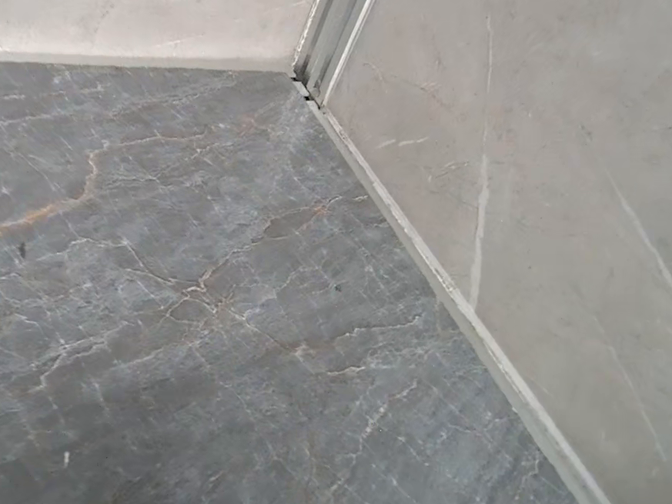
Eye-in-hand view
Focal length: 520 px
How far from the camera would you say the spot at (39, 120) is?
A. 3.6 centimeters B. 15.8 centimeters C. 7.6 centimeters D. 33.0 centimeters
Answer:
D
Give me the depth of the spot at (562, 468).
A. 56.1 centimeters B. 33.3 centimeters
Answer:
B
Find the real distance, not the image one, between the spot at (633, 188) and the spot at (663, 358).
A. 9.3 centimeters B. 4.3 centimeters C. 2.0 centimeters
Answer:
A
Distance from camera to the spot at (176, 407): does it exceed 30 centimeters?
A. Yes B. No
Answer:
B
